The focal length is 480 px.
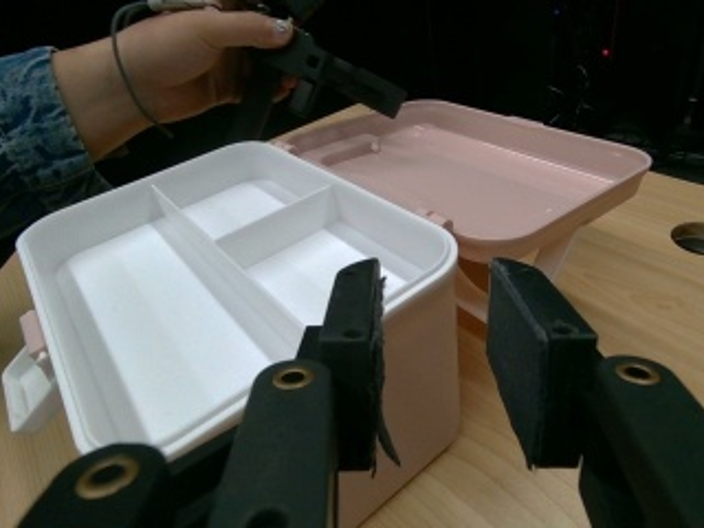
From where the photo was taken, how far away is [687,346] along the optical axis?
28.8cm

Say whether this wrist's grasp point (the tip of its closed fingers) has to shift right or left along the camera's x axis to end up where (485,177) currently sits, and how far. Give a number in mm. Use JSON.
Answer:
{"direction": "right", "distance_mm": 75}

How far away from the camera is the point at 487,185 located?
317 mm

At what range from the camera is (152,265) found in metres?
0.286

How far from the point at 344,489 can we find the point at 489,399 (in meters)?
0.115

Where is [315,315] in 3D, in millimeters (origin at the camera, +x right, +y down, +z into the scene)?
(-16, 24, 224)

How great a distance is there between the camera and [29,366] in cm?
23.8

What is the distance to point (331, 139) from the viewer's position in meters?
0.384

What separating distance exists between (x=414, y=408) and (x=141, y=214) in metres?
0.216

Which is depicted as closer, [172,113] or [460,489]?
[460,489]

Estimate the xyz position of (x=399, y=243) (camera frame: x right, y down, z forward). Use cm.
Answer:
(2.4, -1.0, 23.7)

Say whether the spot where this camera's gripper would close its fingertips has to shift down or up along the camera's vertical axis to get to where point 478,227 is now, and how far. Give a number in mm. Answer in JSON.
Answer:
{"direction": "up", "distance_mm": 29}

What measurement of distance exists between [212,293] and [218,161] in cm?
12.1

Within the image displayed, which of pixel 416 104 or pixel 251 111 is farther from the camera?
pixel 416 104

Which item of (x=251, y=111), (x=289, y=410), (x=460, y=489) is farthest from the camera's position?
(x=251, y=111)

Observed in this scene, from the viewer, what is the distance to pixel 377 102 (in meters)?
0.359

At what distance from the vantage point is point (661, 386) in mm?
58

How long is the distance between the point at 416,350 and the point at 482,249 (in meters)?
0.061

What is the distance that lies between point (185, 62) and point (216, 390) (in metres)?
0.243

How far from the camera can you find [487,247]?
22.5cm

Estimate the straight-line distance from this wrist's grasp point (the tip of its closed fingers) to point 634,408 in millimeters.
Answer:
59

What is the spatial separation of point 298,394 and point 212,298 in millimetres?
195

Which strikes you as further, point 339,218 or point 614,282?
point 614,282

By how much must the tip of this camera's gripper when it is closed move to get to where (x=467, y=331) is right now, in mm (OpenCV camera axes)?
(64, 40, 225)

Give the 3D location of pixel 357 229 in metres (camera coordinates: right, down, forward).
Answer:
(0.004, -0.019, 0.269)

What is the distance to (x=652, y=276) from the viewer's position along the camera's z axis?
34.3 cm

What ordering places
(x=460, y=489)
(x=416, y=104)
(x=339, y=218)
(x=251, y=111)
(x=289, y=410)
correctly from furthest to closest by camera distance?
(x=416, y=104)
(x=251, y=111)
(x=339, y=218)
(x=460, y=489)
(x=289, y=410)
